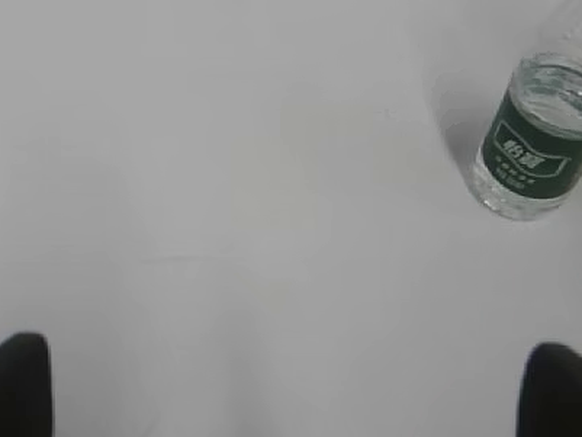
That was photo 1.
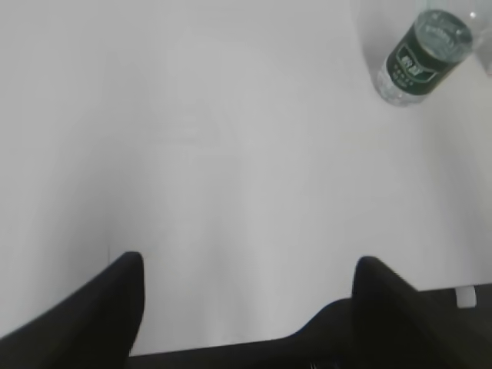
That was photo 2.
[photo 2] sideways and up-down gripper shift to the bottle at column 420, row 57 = 15.1cm to the right, then 4.6cm up.
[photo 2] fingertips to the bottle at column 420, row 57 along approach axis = 25.3cm.
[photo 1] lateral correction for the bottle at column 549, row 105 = Right.
